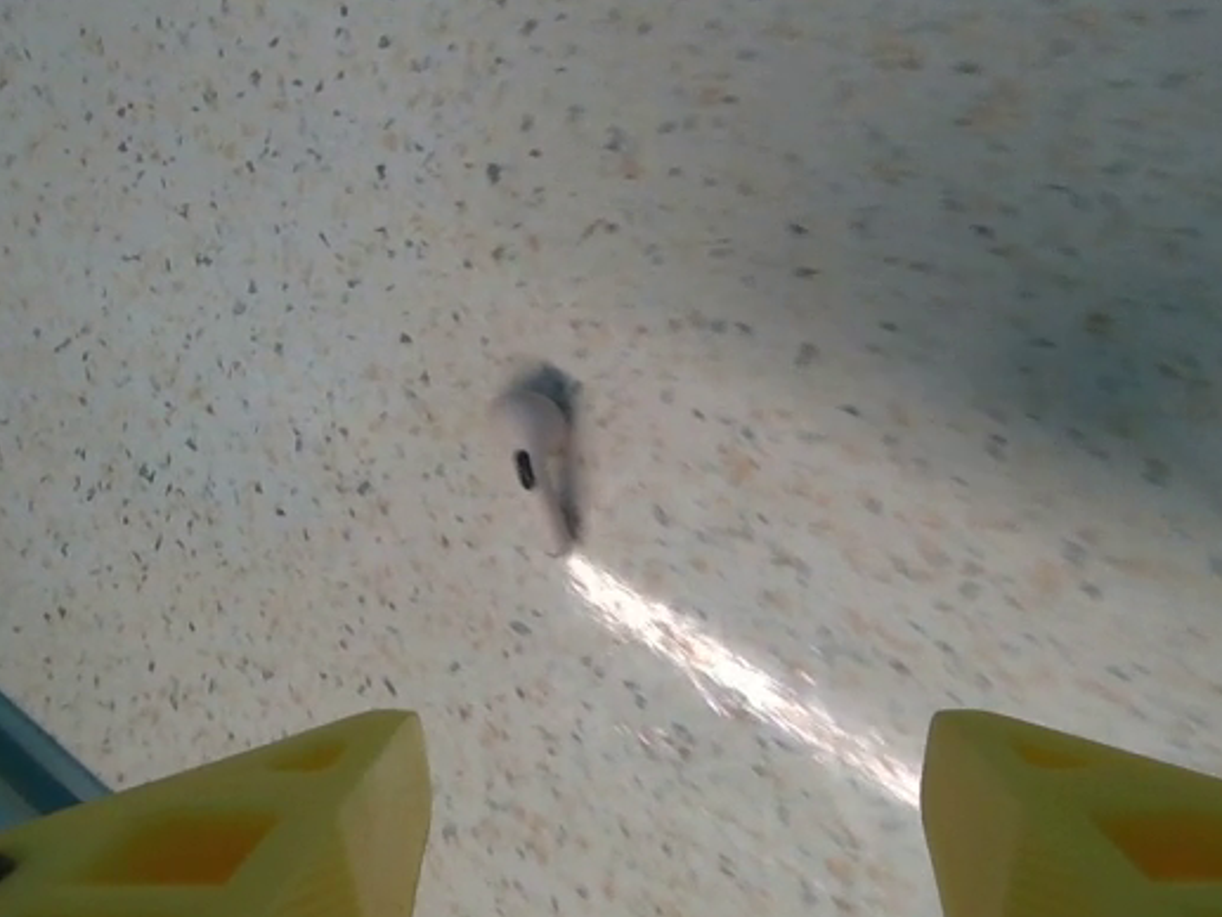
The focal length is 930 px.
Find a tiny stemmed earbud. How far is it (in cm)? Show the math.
Position in the image: (542, 443)
Edges: (524, 388), (567, 550)
Size in the image = sqrt((567 - 524)**2 + (550 - 388)**2) = 168 px
Actual size ~ 3.3 cm
Depth = focal length * actual size / size in the image = 930 * 3.3 / 168 = 18.3 cm
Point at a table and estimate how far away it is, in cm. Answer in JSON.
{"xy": [1036, 121], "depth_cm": 14.7}
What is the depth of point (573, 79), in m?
0.177
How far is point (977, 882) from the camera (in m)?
0.079
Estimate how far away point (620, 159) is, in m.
0.175
